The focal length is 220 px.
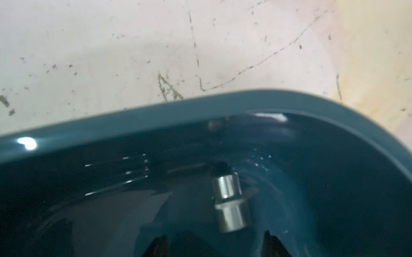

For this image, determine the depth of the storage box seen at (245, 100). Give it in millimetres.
50
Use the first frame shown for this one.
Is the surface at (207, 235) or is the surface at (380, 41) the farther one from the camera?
surface at (380, 41)
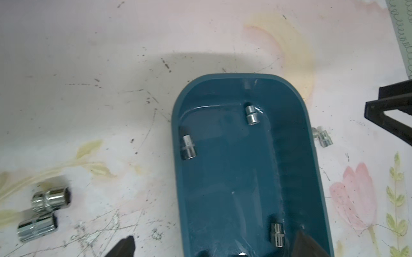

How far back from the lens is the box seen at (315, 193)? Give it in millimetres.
250
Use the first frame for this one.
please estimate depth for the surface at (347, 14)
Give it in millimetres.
132
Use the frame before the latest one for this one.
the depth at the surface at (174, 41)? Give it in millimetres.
123
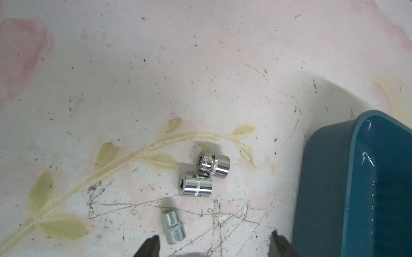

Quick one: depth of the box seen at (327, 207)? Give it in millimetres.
201
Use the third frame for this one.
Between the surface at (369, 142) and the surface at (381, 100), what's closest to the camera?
surface at (369, 142)
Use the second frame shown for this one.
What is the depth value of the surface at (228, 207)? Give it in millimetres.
271
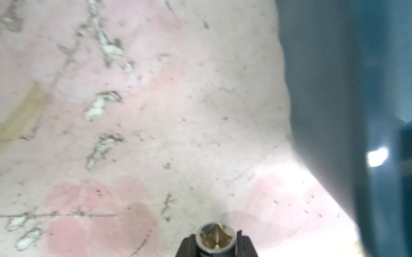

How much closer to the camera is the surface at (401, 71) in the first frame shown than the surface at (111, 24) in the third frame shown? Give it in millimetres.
53
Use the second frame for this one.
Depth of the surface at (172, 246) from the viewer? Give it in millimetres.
246
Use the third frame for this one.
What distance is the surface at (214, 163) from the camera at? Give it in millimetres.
187
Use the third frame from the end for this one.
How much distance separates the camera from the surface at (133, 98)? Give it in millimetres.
257
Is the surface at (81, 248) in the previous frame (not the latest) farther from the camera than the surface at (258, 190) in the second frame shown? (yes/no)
no
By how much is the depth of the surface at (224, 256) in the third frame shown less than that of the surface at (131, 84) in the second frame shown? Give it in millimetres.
57
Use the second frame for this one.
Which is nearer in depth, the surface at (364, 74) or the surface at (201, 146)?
surface at (201, 146)
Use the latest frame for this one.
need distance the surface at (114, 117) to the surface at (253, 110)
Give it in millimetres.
63
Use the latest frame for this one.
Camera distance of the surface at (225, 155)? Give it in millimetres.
103
